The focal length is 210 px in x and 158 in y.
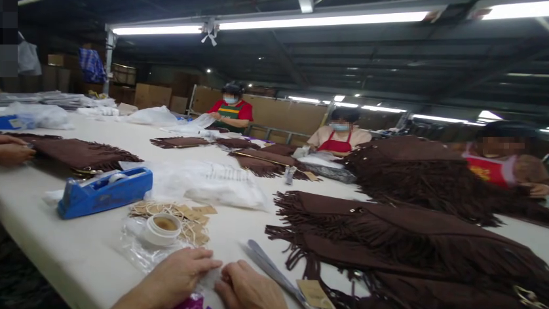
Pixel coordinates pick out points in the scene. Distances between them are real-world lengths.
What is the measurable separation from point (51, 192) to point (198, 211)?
1.332 feet

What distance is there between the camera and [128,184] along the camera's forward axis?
18.16 inches

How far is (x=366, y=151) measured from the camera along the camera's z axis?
1294mm

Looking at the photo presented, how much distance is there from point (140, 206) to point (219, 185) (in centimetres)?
24.4

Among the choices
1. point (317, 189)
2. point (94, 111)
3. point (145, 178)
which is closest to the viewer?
point (145, 178)

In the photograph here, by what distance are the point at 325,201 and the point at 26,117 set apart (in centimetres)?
142.6

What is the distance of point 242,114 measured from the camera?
192.0 centimetres

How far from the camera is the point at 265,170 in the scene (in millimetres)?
1009

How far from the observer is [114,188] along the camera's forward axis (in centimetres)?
43.3

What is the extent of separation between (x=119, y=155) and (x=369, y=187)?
111.1 centimetres

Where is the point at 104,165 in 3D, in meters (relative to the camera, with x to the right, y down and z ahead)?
(-0.541, 0.057, 0.550)

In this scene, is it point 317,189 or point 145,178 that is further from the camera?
point 317,189

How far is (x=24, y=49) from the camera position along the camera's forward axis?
94.5cm

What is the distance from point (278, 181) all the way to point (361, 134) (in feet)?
4.626

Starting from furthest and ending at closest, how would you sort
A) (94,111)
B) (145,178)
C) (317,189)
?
(94,111) → (317,189) → (145,178)

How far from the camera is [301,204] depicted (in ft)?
2.445

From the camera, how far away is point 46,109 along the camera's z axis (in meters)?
0.805

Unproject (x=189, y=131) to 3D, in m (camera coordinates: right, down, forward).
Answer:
(-0.655, -0.237, 1.507)

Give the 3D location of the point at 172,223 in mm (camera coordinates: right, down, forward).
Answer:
(-222, 208, 436)

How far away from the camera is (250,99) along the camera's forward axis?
344.5cm

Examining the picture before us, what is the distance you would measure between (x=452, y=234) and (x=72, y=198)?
85.6 cm
